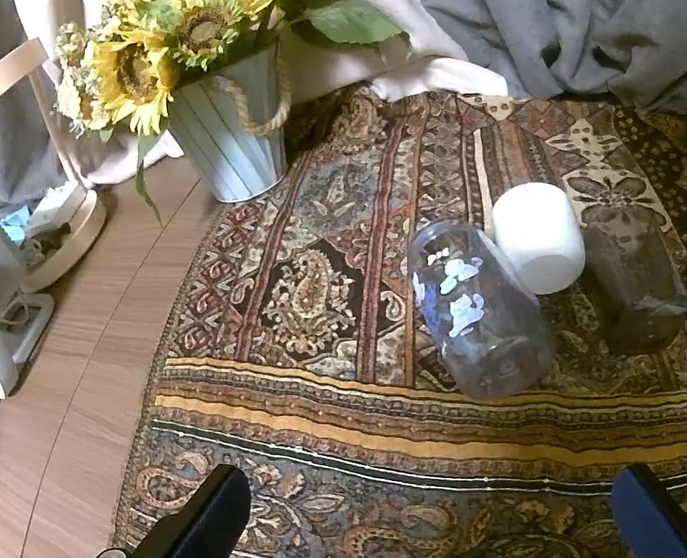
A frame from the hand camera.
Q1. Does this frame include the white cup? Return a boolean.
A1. True

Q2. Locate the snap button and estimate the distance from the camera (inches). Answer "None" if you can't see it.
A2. None

